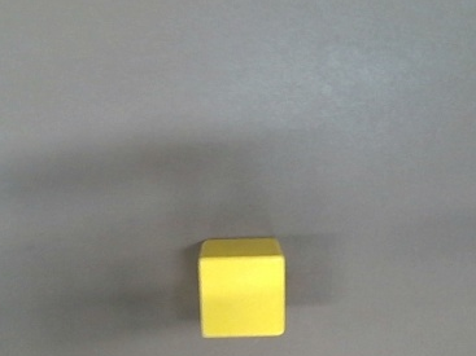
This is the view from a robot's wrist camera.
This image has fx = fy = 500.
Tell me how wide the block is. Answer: 5.1cm
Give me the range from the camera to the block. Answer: 29.3cm
